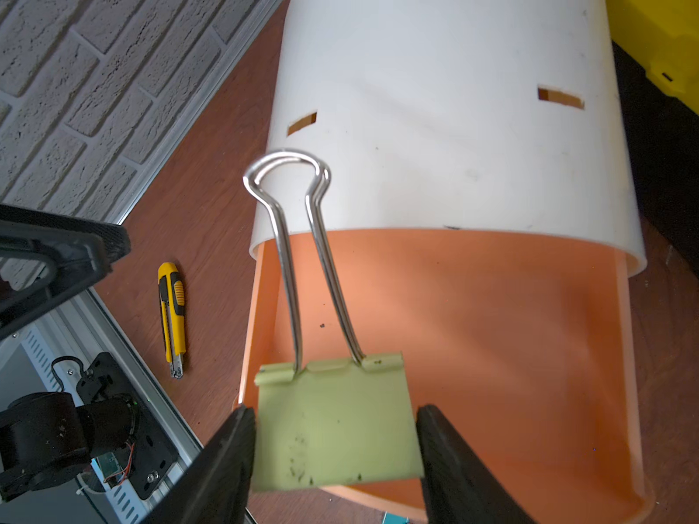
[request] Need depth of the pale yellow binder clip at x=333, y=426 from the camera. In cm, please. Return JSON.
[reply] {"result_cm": 8.6}
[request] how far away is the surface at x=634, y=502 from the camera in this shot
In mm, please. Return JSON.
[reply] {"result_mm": 126}
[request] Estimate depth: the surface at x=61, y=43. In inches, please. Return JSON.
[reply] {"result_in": 14.1}
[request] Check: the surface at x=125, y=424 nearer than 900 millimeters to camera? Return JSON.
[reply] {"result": true}
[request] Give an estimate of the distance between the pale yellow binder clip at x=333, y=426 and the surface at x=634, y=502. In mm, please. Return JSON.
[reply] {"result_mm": 135}
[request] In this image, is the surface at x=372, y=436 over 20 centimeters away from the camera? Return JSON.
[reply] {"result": false}
